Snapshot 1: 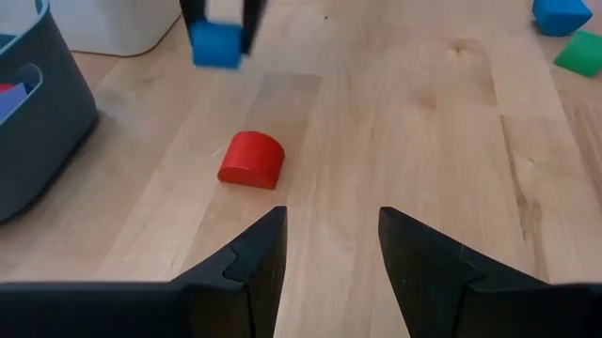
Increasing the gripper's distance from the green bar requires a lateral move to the left.
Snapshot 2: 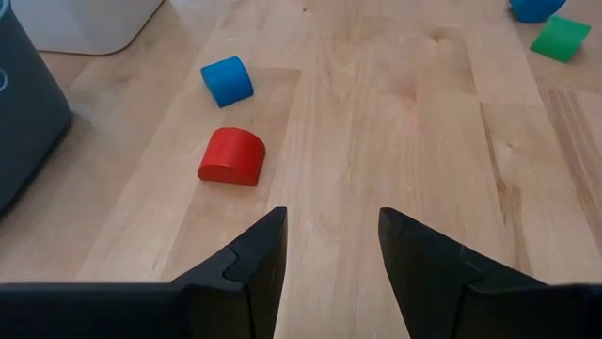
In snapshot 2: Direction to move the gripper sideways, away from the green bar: left.
